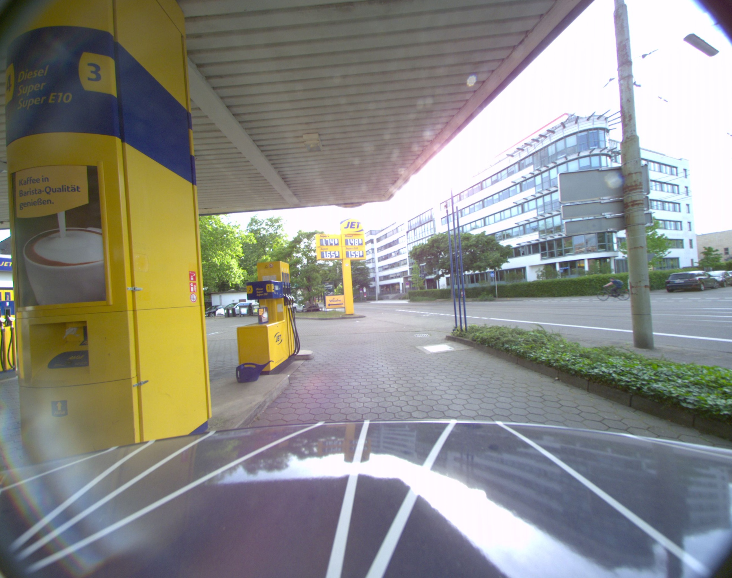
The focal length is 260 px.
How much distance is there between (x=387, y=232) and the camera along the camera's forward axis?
76.6 meters

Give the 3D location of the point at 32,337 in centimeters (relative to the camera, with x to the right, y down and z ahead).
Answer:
(-226, 31, 173)

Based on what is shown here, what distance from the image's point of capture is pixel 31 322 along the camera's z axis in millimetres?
1743

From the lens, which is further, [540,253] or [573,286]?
[540,253]

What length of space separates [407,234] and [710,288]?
4978 centimetres

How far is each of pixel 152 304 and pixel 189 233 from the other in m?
0.88

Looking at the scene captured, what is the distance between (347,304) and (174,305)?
18417 millimetres

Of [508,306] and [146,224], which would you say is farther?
[508,306]

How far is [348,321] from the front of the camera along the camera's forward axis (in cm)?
1814

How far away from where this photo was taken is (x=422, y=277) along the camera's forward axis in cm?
5875

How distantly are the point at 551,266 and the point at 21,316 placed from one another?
38840 mm

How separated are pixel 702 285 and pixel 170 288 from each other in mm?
34046

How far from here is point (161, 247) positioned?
7.68ft

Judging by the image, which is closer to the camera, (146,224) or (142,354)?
(142,354)

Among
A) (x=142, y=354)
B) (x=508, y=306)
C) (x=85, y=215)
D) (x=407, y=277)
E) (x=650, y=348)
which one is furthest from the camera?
(x=407, y=277)

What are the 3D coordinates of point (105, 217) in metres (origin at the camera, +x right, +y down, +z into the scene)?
(-1.89, -0.54, 1.85)

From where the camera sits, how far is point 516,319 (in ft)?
44.5

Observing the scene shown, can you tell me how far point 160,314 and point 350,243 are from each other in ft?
63.1

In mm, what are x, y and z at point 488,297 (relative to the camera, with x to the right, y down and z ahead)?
(14431, 629, 30557)

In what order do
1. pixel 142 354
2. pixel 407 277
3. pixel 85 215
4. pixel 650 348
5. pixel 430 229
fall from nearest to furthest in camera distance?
pixel 85 215 < pixel 142 354 < pixel 650 348 < pixel 430 229 < pixel 407 277

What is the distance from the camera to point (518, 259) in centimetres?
3848

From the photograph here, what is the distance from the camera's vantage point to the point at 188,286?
2.65m

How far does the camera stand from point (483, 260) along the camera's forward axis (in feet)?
98.1
